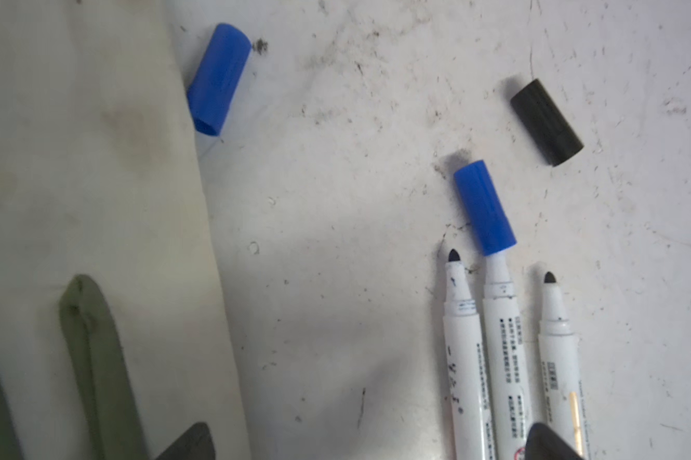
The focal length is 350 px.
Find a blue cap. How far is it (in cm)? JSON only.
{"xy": [491, 227], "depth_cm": 13.5}
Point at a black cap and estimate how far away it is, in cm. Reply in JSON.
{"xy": [554, 136], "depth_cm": 14.7}
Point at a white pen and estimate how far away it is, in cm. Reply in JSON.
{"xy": [463, 331], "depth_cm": 12.7}
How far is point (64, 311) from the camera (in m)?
0.098
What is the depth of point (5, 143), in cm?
10.0
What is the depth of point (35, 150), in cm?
10.0
